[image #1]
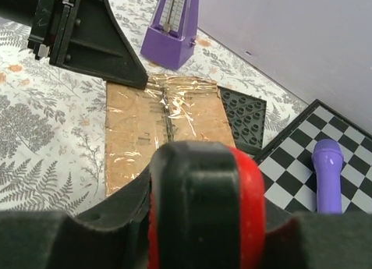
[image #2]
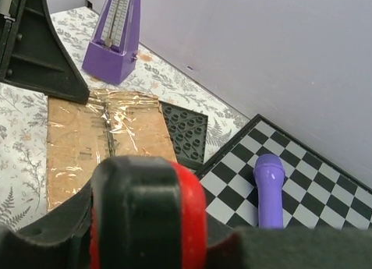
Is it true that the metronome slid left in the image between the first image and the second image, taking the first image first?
Yes
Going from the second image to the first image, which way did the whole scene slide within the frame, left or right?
Right
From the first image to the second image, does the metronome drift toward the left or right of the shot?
Left
